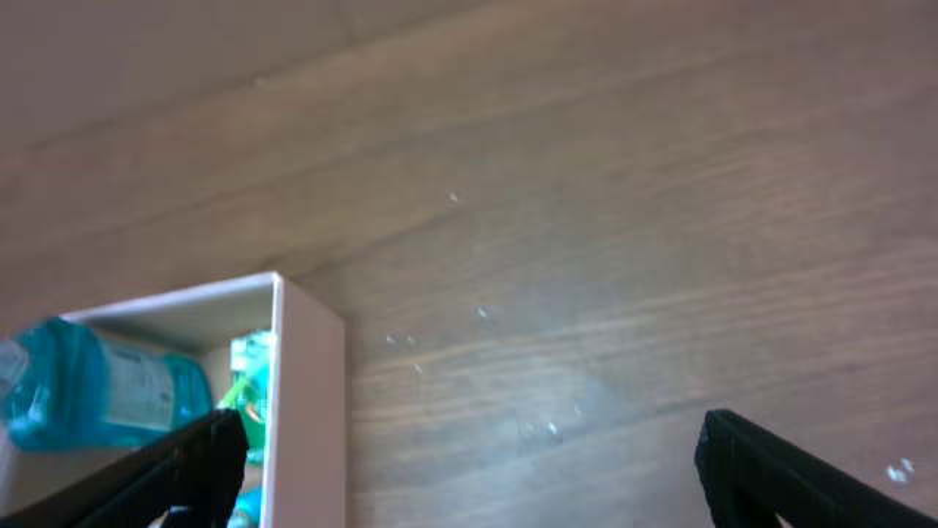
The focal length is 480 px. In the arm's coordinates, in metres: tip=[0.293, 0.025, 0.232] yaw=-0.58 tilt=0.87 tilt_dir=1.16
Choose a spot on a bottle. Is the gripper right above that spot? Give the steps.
Bottle: pixel (93, 393)
Spot straight below the gripper: (538, 467)
Offset right in the image ~ -0.254 m
Offset up in the image ~ 0.034 m
Image right, in the arm's axes = (cos(yaw), sin(yaw)) = (cos(-0.58), sin(-0.58)) = (0.836, -0.548)
Image up, in the arm's axes = (-sin(yaw), cos(yaw)) = (0.548, 0.836)
Move = offset right * image right + offset up * image up = -0.254 * (0.836, -0.548) + 0.034 * (0.548, 0.836) = (-0.194, 0.168) m
Goal = tip + move = (0.293, 0.025) + (-0.194, 0.168) = (0.099, 0.193) m
Length of the move = sqrt((-0.194)**2 + 0.168**2) = 0.257 m
Lined up (within 0.02 m)? 0.257 >= 0.02, so no
